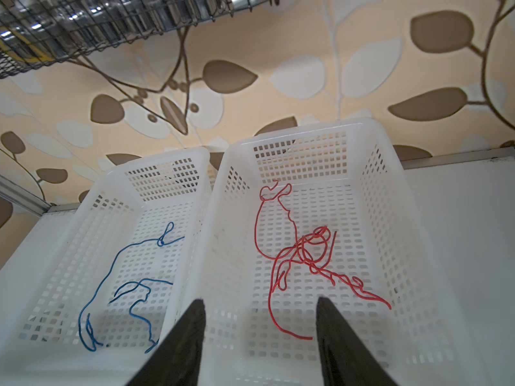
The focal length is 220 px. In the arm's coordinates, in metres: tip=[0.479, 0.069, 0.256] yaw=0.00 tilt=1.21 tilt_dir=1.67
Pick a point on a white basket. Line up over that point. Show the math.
White basket: at (339, 164)
Where the gripper would land: (308, 364)
Gap right in the image ≈ 0.102 m
Gap up in the image ≈ 0.267 m
Image right, in the arm's axes = (cos(yaw), sin(yaw)) = (cos(0.00), sin(0.00)) = (1.000, 0.000)
Image up, in the arm's axes = (-sin(yaw), cos(yaw)) = (0.000, 1.000)
Move = gap right · image right + gap up · image up = 0.102 · (1.000, 0.000) + 0.267 · (0.000, 1.000) = (0.102, 0.267) m
New position = tip + move = (0.479, 0.069) + (0.102, 0.267) = (0.581, 0.336) m
Distance to move = √(0.102² + 0.267²) = 0.286 m
Lined up already (within 0.02 m)? 0.286 ≥ 0.02, so no
